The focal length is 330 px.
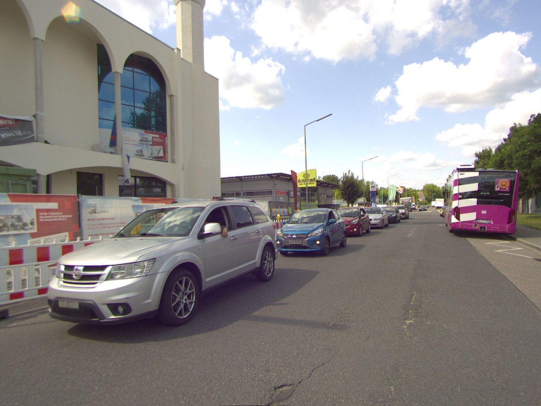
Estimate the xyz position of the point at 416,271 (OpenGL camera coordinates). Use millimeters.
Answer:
(3179, -1447, -7417)

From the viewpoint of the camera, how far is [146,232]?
469 centimetres

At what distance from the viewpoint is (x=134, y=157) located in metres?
18.6

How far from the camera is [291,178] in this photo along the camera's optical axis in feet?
114

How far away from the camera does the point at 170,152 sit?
848 inches

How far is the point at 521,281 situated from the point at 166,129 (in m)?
20.1

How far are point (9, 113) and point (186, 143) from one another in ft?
34.7

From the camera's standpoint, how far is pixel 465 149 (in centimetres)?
4950

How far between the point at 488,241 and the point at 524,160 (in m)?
13.8

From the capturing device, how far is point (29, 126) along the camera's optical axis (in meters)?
15.1

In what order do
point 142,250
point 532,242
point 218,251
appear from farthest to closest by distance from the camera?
point 532,242 > point 218,251 > point 142,250

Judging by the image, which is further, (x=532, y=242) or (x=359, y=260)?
(x=532, y=242)

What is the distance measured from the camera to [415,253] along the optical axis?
1010 centimetres

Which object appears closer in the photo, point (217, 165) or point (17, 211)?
point (17, 211)

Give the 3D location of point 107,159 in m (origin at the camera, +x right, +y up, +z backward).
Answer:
(-8.50, 2.16, -17.05)

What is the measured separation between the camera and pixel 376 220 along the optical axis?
22.2m

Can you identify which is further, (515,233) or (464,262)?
(515,233)

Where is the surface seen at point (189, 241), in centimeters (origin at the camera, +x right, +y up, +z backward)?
(-115, -52, -466)

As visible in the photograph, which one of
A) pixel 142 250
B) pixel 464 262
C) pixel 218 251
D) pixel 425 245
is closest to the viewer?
pixel 142 250

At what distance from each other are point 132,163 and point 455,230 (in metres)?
17.9

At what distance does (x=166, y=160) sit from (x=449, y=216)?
16.7 m

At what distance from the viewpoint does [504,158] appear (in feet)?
99.7

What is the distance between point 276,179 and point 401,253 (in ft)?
87.0
